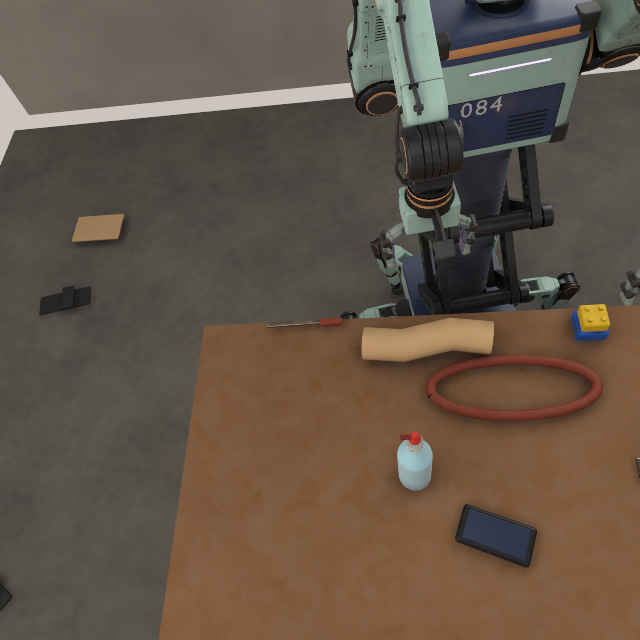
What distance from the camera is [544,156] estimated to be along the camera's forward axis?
2504 millimetres

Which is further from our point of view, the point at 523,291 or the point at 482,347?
the point at 523,291

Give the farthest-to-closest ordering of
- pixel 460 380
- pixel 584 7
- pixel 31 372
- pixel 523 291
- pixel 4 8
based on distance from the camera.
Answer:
pixel 4 8, pixel 31 372, pixel 523 291, pixel 460 380, pixel 584 7

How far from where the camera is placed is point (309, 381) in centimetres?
124.2

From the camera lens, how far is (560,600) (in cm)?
97.6

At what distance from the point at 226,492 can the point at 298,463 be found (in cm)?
15.1

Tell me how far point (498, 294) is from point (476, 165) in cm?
40.8

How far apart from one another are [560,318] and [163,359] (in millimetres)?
1518

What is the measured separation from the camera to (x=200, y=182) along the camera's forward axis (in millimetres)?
2714

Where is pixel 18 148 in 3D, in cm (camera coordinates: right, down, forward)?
(-155.1, -88.2, 302.1)

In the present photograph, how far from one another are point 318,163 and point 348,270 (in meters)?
0.617

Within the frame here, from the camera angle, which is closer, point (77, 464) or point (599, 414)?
point (599, 414)

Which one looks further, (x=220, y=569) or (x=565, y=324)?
(x=565, y=324)

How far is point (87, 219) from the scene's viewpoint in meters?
2.654

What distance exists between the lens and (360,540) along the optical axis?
3.503 ft

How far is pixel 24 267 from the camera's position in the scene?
2.601 m

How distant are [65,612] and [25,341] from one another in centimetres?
107.5

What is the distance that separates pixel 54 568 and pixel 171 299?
1049 mm

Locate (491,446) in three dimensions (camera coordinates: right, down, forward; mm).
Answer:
(327, 241, 1120)

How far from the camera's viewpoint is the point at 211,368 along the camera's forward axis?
129.1 centimetres

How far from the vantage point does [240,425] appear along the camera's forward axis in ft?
3.982

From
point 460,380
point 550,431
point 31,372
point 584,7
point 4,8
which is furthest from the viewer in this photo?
point 4,8

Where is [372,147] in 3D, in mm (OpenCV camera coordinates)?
(239, -785, 2673)
